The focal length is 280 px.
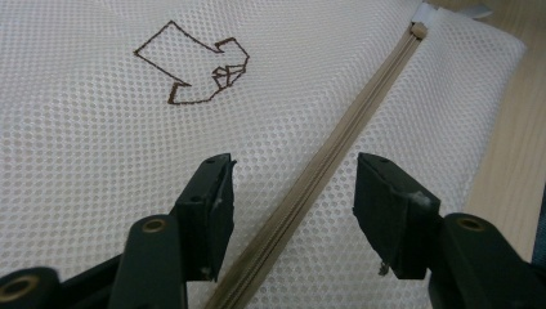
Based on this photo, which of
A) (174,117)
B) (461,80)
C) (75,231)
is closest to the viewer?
(75,231)

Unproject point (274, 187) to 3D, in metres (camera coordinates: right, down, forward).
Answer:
(0.002, 0.017, 0.142)

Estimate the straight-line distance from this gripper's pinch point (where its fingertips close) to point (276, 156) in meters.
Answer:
0.04

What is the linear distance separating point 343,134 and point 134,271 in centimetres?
13.2

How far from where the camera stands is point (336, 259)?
13.1 centimetres

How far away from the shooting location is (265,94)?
0.17 metres

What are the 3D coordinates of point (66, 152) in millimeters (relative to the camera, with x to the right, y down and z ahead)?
(-107, -1, 144)

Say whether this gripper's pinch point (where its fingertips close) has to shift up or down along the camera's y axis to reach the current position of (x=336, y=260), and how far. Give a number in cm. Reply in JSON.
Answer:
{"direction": "down", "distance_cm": 4.4}

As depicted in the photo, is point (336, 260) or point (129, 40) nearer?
point (336, 260)

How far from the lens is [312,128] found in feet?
0.52

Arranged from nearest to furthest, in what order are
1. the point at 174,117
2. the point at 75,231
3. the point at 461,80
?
the point at 75,231
the point at 174,117
the point at 461,80

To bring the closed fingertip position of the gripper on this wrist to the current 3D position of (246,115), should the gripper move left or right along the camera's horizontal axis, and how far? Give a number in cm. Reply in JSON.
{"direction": "left", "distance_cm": 2.5}

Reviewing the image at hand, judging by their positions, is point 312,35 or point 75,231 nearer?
point 75,231

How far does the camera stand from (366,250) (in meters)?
0.13

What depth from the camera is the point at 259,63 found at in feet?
0.61

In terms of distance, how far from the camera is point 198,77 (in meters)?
0.17

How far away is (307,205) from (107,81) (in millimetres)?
135

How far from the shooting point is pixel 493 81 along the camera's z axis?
7.48 inches

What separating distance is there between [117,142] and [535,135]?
9.84 inches

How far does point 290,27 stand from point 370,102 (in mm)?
83

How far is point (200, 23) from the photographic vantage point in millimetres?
192

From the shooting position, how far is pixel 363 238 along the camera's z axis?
132 mm

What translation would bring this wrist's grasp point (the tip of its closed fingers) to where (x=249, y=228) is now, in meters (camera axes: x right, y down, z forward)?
(-0.021, 0.028, 0.017)

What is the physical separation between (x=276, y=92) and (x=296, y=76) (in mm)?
20

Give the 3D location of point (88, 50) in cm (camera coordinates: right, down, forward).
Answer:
(-11.5, -6.5, 17.3)

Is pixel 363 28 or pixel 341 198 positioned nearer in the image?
pixel 341 198

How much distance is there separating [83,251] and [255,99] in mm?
117
